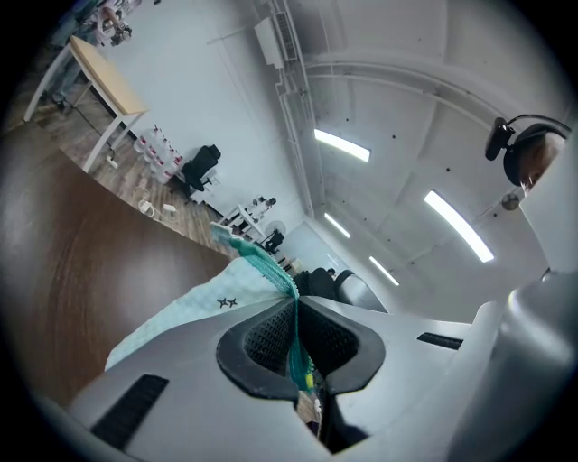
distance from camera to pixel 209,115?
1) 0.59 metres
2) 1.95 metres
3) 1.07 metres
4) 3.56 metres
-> 2)
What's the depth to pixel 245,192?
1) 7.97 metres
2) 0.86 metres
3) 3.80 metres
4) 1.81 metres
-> 3)
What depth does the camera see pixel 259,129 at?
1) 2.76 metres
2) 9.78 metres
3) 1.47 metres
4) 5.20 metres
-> 1)
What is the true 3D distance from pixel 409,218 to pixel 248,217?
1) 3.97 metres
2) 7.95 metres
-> 1)
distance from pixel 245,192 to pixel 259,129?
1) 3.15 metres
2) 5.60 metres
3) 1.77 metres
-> 3)
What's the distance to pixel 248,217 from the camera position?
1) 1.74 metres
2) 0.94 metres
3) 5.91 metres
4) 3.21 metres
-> 4)
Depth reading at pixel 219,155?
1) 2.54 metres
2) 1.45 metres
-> 1)
